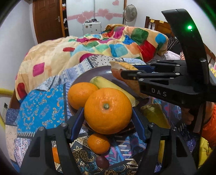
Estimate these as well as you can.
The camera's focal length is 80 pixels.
In the depth comparison of the point at (74, 135) and the point at (74, 45), the closer one is the point at (74, 135).
The distance separating the large round orange seen at (108, 108) and the point at (84, 90) is roughly 64 millimeters.
The large round orange seen at (108, 108) appears at a camera distance of 90 millimeters.
Of the point at (173, 87) and the point at (111, 112), the one with the larger depth is the point at (111, 112).
